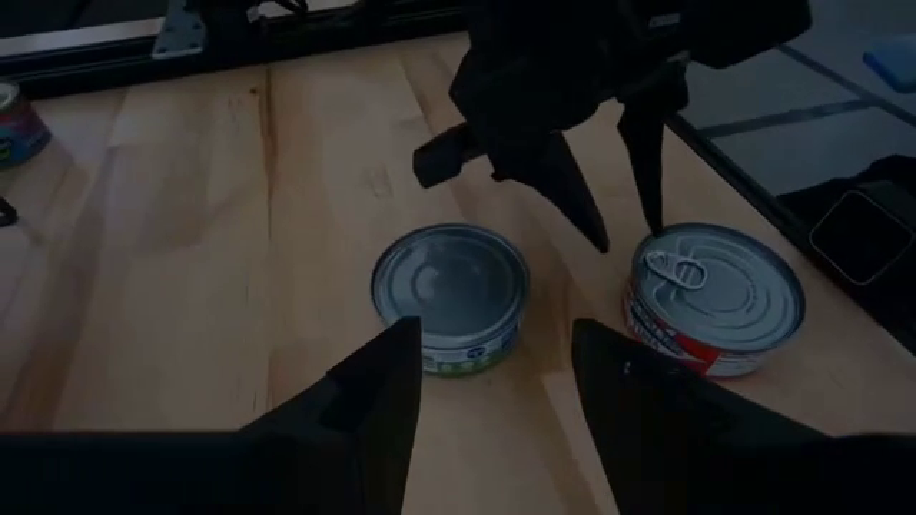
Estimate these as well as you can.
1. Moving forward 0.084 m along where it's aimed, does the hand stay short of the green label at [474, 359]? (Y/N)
Y
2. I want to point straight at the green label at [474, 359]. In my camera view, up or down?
down
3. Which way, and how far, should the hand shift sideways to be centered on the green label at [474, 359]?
left by 0.004 m
